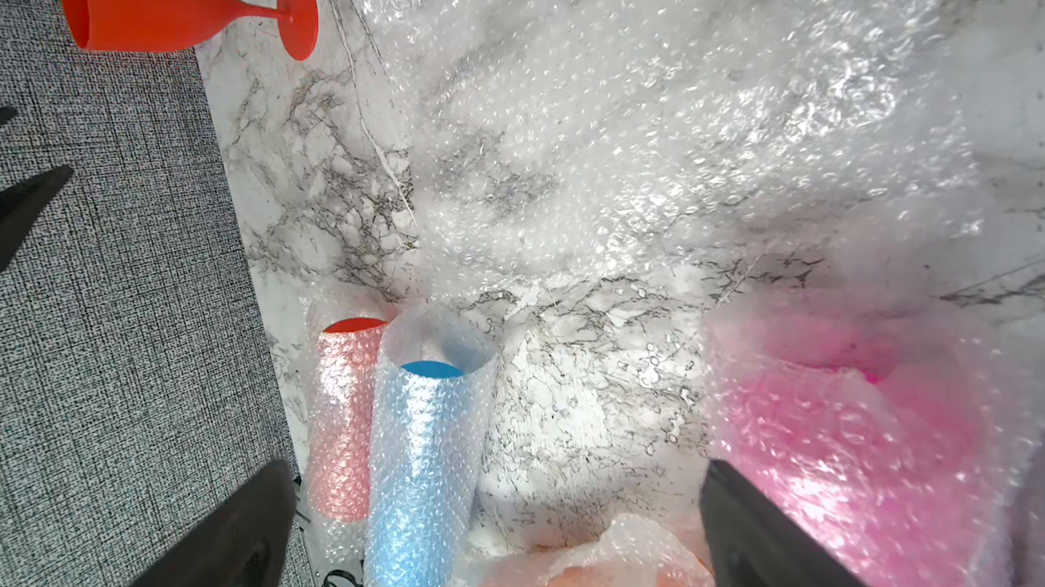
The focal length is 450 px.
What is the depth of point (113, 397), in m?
0.589
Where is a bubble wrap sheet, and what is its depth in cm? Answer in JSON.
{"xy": [655, 26], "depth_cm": 23.4}
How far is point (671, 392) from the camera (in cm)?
27.1
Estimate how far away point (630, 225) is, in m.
0.266
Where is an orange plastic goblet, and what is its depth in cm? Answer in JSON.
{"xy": [145, 1], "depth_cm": 31.8}
